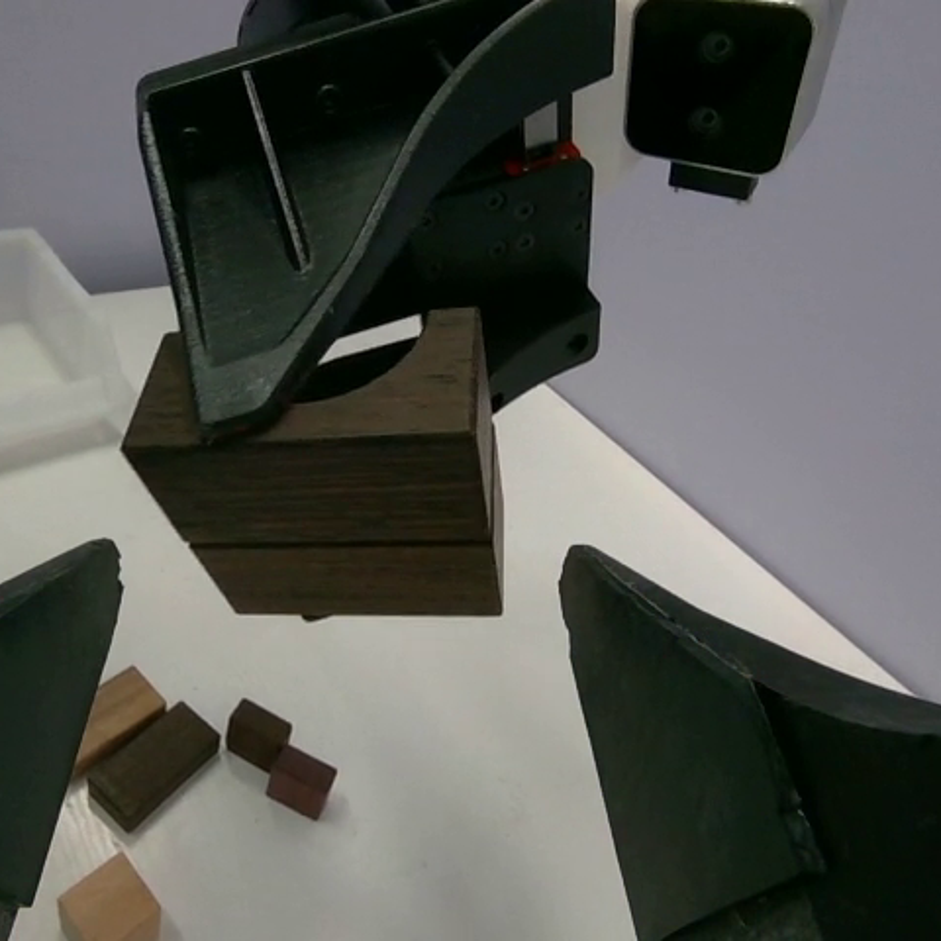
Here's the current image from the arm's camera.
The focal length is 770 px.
further back: the tan cube at (110,906) or the dark notched block at (134,783): dark notched block
the dark notched block at (134,783) span (inches): 2
